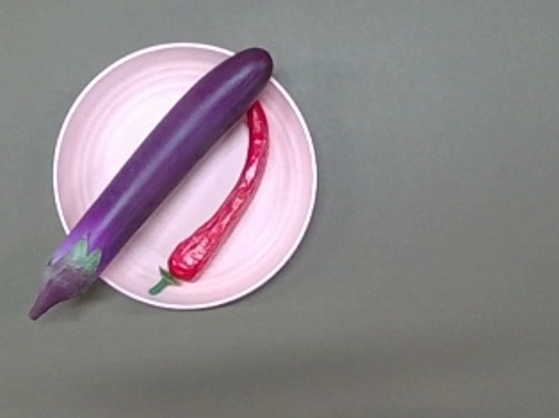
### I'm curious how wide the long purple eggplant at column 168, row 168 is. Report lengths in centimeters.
3.5

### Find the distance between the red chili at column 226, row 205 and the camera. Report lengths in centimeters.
51.7

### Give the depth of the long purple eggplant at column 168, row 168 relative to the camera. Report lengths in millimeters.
471

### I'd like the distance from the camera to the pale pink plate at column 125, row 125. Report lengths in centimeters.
52.9

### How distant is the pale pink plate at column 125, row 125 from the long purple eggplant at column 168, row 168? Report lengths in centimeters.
8.1

